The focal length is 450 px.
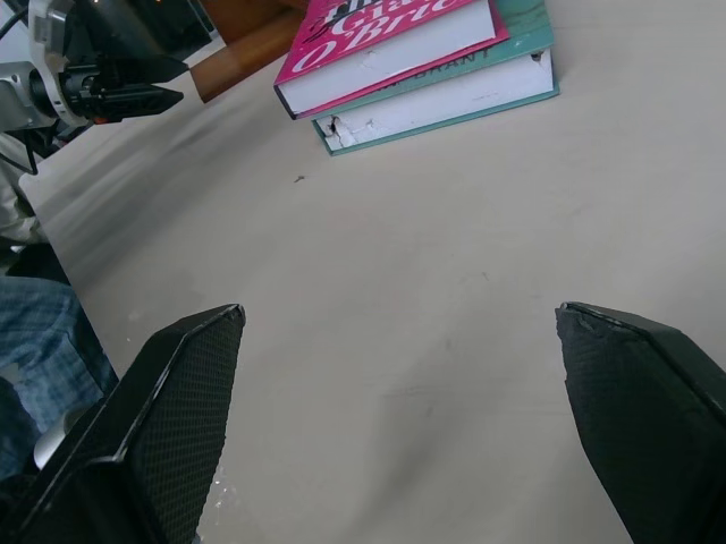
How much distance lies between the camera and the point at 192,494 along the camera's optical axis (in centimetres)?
7.0

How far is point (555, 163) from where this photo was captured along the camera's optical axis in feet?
0.763

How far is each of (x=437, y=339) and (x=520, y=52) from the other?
0.182 metres

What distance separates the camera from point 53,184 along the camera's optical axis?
640mm

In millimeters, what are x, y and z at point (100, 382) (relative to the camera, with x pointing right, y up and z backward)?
(-420, -178, -715)

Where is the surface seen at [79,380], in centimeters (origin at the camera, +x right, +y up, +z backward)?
(-44.0, -16.9, -69.3)

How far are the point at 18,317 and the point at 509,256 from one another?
0.718 metres

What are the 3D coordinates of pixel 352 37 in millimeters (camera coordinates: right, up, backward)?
(-6, 164, -311)

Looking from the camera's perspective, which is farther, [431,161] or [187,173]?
[187,173]

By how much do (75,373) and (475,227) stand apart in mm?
709

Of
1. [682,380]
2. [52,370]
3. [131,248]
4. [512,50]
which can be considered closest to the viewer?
[682,380]

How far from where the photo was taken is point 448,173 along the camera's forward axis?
0.267 m

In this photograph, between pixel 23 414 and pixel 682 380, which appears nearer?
pixel 682 380

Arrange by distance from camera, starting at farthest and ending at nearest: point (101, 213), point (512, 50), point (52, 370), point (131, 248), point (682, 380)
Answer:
point (52, 370), point (101, 213), point (131, 248), point (512, 50), point (682, 380)

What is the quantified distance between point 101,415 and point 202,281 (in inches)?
9.88

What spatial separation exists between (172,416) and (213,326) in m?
0.021

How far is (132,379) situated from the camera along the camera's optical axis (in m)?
0.066

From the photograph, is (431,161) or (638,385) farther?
(431,161)

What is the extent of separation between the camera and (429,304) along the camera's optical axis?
0.203 metres

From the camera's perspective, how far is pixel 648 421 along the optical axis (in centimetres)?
6.8

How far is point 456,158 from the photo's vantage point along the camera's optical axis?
274 mm

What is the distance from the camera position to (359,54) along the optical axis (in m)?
0.293

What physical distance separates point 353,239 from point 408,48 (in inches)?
5.23
